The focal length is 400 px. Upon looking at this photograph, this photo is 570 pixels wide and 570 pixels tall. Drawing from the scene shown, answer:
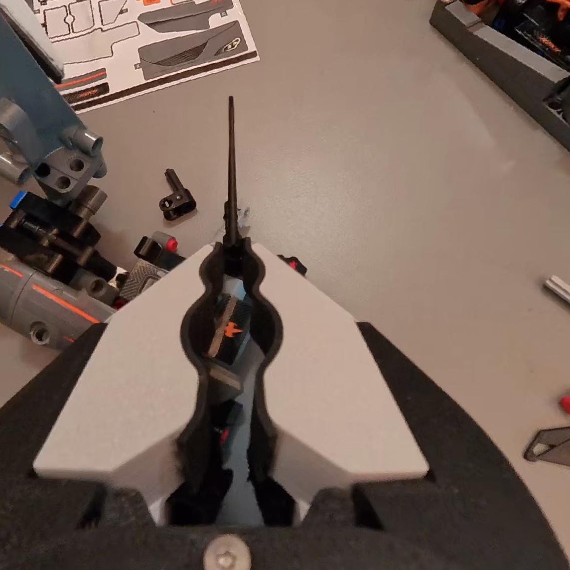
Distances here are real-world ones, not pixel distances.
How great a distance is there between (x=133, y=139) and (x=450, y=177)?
0.484ft

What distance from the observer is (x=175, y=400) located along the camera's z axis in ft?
0.240

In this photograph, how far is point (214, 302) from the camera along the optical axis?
0.471ft

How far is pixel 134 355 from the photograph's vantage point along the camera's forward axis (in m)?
0.081

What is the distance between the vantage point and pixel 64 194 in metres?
0.131

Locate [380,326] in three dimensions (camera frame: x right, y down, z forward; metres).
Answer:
(0.035, 0.016, 0.161)

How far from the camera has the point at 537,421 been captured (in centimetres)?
15.0

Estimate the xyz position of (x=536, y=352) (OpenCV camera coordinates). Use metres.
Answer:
(0.088, 0.024, 0.158)

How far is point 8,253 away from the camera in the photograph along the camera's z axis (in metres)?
0.135

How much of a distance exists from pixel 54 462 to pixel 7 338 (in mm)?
128

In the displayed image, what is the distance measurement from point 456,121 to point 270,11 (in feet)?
0.380

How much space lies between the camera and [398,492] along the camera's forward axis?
0.064 meters

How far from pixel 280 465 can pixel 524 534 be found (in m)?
0.036

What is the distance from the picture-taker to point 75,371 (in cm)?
7.5
